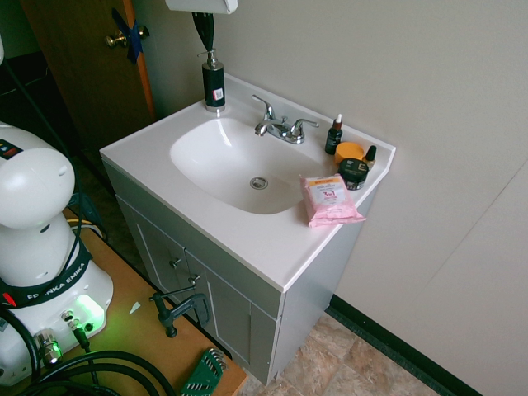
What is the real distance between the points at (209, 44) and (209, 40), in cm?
1.2
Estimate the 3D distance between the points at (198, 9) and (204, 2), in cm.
2.6
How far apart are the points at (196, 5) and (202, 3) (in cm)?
1.9
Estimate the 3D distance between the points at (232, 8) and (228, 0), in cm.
2.0
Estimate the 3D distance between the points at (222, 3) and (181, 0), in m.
0.119
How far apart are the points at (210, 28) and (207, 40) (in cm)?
3.1
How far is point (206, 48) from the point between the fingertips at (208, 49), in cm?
1.5
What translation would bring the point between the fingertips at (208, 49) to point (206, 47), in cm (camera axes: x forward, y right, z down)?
-1.6, -0.2, 0.1
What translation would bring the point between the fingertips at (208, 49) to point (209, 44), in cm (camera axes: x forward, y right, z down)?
-1.7, 0.7, -0.8
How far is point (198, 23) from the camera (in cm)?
83.6
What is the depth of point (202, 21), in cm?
82.8
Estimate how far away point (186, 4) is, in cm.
81.0
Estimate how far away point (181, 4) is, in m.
0.815
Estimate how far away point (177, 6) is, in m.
0.823
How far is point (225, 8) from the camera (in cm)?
77.0
